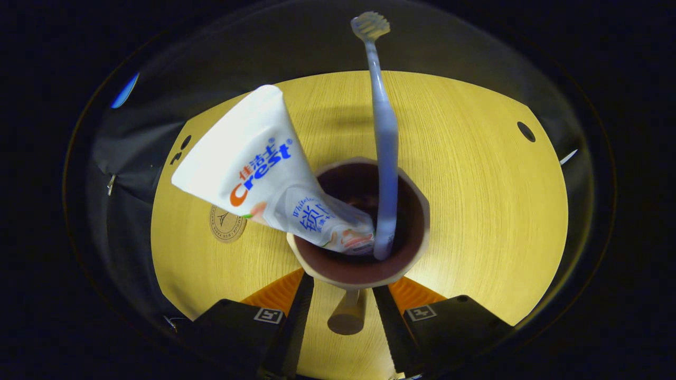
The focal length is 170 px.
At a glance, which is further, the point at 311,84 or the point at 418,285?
the point at 311,84

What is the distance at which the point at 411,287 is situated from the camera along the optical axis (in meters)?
0.096

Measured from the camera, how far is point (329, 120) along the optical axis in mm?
237

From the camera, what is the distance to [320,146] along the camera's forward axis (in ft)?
0.741

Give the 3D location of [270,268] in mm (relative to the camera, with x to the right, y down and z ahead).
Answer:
(-90, 110, 191)

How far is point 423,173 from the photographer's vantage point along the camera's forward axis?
7.36 inches

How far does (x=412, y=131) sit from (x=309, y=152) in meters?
0.148

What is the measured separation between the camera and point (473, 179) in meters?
0.170

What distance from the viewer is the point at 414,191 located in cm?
8.6

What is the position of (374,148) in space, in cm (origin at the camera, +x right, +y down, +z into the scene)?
(4.7, -6.8, 20.9)

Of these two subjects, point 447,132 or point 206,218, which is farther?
point 206,218

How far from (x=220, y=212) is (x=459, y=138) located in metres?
0.395

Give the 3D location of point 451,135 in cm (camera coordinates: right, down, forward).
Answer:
(16.3, -9.7, 19.2)

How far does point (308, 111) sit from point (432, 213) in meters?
0.255

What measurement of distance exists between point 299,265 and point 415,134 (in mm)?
246

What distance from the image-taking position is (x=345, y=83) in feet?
0.847

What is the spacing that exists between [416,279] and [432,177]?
0.138 meters

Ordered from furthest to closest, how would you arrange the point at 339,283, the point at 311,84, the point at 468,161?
1. the point at 311,84
2. the point at 468,161
3. the point at 339,283

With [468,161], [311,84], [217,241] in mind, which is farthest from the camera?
[311,84]

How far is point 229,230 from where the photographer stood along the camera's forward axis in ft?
0.715

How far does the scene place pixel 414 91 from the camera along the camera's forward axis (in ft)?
0.740

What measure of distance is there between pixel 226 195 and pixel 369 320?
21.3 centimetres

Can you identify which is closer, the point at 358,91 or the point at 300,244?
the point at 300,244
